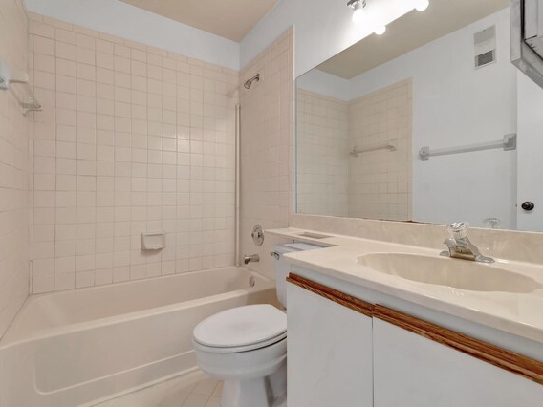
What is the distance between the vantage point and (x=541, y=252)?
0.74 meters

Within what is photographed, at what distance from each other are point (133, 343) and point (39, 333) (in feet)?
1.33

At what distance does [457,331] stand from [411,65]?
3.66 feet

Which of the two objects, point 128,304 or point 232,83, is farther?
point 232,83

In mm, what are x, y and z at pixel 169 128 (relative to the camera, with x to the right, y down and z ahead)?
(-814, -601, 2054)

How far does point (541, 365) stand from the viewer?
0.36m

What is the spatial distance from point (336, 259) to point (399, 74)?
95 centimetres

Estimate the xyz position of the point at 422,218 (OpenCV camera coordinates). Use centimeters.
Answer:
(62, 6, 105)

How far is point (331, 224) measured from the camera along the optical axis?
145 centimetres

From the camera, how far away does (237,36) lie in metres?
2.26

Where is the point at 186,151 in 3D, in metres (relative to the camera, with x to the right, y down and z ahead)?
(-0.70, -0.43, 2.13)

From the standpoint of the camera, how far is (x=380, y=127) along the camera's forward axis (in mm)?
1267

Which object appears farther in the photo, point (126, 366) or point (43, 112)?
point (43, 112)

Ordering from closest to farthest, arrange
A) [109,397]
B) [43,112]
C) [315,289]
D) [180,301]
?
[315,289] < [109,397] < [43,112] < [180,301]

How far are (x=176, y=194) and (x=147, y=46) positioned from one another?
3.78ft

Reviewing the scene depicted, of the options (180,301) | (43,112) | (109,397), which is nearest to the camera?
(109,397)

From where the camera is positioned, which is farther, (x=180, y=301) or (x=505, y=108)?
(x=180, y=301)

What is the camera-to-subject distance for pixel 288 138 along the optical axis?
1.76m

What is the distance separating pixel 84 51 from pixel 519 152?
244 cm

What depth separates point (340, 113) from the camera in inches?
57.9

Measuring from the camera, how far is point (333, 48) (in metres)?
1.45

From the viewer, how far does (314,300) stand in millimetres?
747

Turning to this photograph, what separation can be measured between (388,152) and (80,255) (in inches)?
79.8
